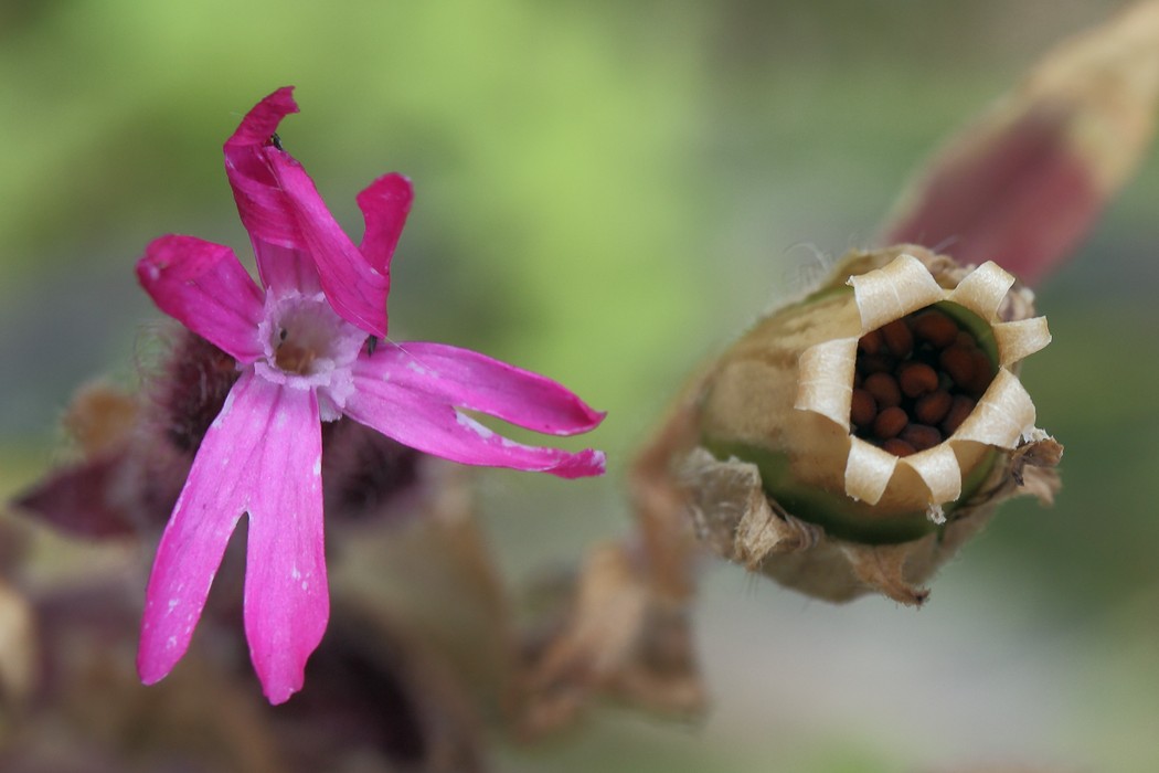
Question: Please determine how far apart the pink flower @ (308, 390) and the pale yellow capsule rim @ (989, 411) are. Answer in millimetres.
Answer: Around 26 millimeters.

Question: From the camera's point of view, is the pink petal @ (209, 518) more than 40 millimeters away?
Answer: Yes.

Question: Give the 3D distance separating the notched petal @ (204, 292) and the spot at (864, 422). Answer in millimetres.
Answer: Around 25 millimeters.

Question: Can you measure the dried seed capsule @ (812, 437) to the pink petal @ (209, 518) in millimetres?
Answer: Around 22 millimeters.

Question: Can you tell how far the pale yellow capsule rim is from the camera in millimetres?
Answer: Around 72 millimeters.

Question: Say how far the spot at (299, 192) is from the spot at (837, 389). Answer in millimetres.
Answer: Around 21 millimeters.

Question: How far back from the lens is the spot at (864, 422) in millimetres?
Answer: Around 75 millimeters.

